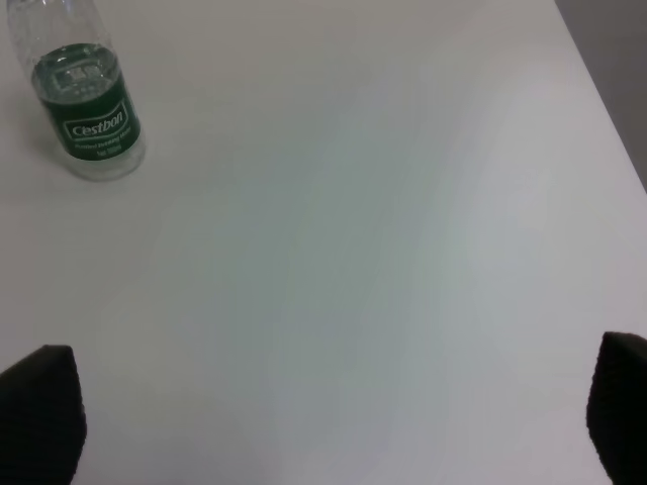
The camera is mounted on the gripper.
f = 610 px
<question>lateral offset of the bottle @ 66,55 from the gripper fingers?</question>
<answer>left 143 millimeters</answer>
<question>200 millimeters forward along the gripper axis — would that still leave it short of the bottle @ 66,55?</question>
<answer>yes</answer>
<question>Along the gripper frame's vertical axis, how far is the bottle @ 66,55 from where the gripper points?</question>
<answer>up 42 millimeters</answer>
